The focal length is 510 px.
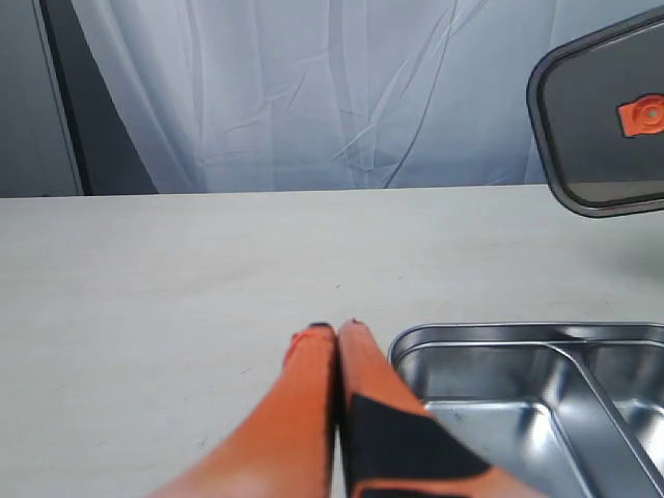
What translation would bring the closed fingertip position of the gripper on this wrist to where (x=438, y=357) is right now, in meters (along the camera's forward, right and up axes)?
(0.229, 0.072, -0.058)

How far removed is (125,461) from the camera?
1.053ft

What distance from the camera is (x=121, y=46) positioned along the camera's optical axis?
0.701 meters

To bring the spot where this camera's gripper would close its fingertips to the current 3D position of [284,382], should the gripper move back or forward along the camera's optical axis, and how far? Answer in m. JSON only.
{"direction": "back", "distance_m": 0.031}

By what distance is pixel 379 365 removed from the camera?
0.094 m

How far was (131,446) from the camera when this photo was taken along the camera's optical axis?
33.0 centimetres

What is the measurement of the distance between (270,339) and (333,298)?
0.259 ft

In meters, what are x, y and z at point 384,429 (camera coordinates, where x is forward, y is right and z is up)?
(0.074, 0.008, -0.029)

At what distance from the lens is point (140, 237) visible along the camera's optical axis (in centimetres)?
56.9

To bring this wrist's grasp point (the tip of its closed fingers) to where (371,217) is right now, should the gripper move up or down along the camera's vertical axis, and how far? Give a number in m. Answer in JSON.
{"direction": "up", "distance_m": 0.042}

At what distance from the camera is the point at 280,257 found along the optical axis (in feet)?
1.757

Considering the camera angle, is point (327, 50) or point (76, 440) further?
point (327, 50)

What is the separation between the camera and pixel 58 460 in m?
0.322

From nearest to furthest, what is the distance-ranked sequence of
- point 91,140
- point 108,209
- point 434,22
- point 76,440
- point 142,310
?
1. point 76,440
2. point 142,310
3. point 108,209
4. point 434,22
5. point 91,140

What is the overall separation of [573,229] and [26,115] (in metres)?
0.975

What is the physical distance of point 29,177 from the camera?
3.441 feet

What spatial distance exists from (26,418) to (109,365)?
0.063m

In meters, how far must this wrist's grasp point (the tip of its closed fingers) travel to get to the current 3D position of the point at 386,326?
0.327

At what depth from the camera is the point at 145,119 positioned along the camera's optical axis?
2.470ft

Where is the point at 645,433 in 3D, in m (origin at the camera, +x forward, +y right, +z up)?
(0.351, 0.215, -0.141)

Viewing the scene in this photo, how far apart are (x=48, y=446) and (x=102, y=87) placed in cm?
55.9

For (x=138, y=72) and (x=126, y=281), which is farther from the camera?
(x=138, y=72)

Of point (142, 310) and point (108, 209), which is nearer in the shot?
point (142, 310)

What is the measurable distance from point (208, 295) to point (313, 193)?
0.826ft

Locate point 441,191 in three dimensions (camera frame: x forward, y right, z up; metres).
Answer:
(0.698, 0.152, 0.047)

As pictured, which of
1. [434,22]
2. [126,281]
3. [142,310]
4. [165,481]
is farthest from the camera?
[434,22]

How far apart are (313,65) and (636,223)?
1.499 ft
